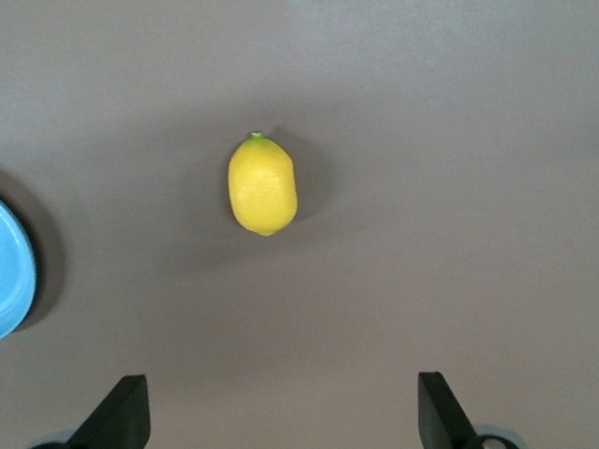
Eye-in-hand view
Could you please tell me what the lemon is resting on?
On a plain grey surface
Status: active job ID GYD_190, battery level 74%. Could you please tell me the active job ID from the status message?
The active job ID is GYD_190.
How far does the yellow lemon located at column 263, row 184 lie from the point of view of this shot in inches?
15.4
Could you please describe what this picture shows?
A yellow lemon with a green tip lies on a plain grey surface, with part of a round blue object at the left edge and two dark gripper fingers at the bottom.
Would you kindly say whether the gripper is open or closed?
It is open
